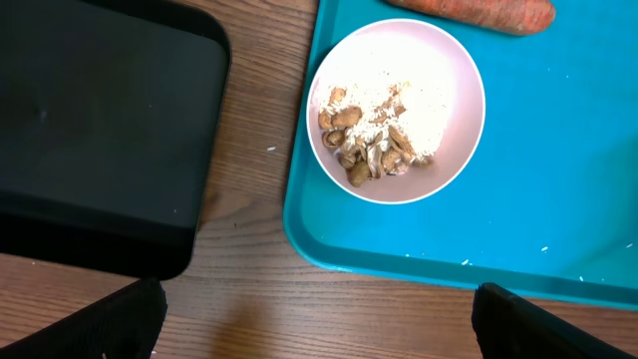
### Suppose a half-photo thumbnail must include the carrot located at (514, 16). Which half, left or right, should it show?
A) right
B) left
A

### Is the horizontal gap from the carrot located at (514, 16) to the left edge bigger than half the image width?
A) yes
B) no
A

